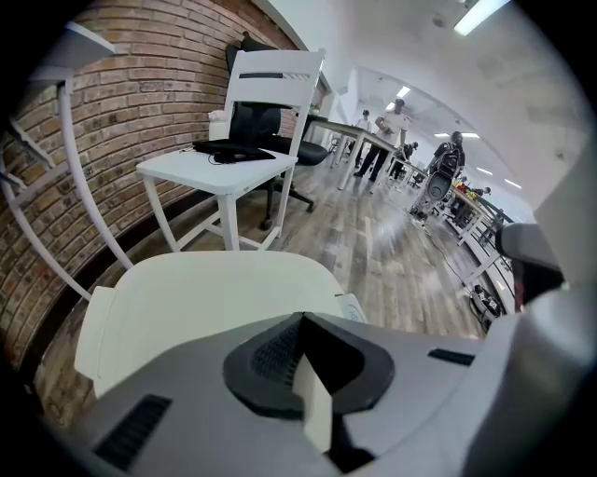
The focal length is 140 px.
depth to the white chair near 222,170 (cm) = 25.4
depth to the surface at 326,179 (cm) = 184.2
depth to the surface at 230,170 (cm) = 26.1
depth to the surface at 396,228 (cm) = 128.4
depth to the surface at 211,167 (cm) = 25.9
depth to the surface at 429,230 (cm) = 152.5
